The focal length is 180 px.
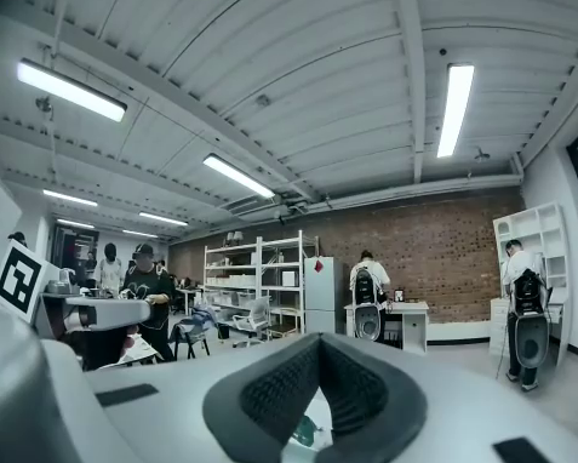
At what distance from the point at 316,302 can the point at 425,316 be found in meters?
1.75

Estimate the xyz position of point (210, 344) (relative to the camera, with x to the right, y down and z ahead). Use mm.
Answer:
(-1583, 2126, 3099)

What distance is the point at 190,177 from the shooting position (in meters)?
3.41

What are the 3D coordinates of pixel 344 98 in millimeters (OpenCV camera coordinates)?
(541, -1431, 1675)

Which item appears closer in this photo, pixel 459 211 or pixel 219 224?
pixel 459 211

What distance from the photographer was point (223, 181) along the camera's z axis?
3592 millimetres

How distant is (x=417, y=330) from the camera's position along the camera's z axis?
2.28 metres

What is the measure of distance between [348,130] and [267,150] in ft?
3.92

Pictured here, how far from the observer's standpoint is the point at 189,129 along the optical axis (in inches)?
85.48

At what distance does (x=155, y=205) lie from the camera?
4.69 m

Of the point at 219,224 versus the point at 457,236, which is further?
the point at 219,224

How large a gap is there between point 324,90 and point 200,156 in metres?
2.13

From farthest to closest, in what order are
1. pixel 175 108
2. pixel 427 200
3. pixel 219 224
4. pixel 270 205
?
pixel 219 224 → pixel 270 205 → pixel 427 200 → pixel 175 108

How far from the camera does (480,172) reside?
7.399 feet

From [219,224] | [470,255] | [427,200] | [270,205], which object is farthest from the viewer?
[219,224]

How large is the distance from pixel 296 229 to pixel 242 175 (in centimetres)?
206.3

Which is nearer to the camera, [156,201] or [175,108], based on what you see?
[175,108]

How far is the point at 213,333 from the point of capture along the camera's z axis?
12.225 ft

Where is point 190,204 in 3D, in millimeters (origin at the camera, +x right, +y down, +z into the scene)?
(-2585, -728, 4666)

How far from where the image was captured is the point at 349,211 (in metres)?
3.63

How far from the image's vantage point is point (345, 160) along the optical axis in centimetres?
273.5

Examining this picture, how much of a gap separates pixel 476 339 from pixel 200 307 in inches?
172.63

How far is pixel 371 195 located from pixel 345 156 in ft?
2.80
